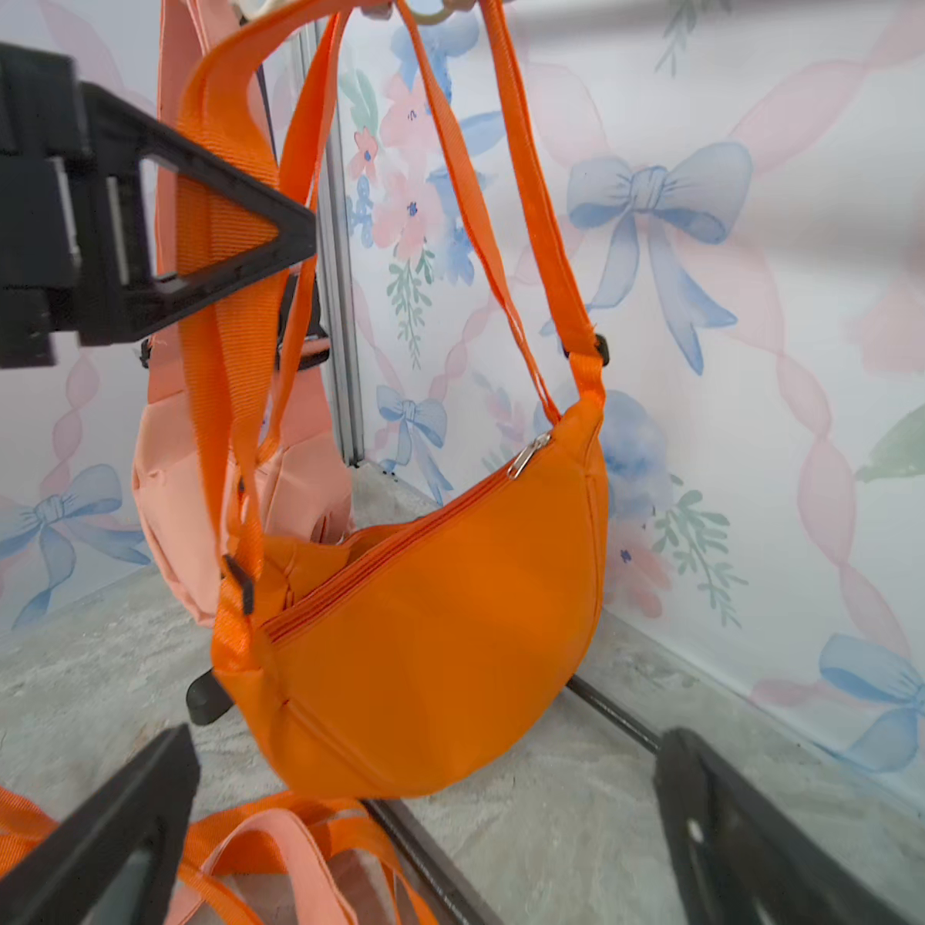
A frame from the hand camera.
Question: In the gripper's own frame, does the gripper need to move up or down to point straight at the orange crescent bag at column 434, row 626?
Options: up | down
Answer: down

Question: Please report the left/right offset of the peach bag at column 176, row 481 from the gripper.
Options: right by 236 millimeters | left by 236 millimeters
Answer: left by 236 millimeters

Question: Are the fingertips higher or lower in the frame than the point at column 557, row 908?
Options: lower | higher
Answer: higher

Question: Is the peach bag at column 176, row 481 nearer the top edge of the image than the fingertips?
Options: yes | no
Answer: yes

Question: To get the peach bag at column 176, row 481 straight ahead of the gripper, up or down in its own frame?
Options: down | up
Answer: down

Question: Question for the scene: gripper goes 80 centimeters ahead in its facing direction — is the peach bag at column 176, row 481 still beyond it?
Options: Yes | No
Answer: No

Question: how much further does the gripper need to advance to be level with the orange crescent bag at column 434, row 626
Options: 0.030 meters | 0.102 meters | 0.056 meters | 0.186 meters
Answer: 0.186 meters

